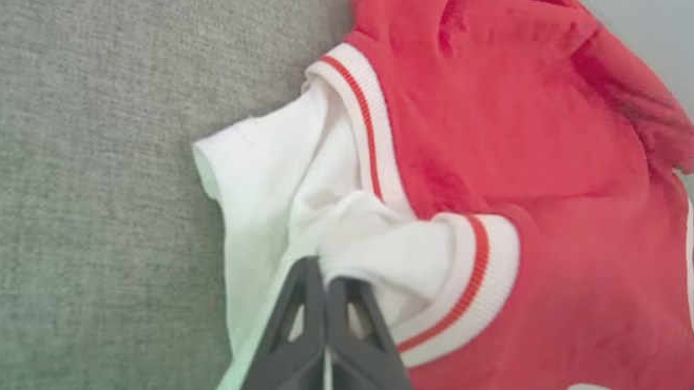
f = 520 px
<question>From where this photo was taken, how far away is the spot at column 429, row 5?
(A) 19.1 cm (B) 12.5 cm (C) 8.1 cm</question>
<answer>(A) 19.1 cm</answer>
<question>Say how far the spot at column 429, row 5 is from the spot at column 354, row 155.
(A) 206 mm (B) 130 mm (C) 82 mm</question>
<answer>(C) 82 mm</answer>
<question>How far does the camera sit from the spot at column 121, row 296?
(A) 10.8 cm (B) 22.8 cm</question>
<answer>(A) 10.8 cm</answer>
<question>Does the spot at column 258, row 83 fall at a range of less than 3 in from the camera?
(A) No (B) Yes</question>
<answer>(A) No</answer>
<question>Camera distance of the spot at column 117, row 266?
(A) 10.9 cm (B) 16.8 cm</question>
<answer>(A) 10.9 cm</answer>
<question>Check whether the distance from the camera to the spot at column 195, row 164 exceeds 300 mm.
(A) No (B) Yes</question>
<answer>(A) No</answer>
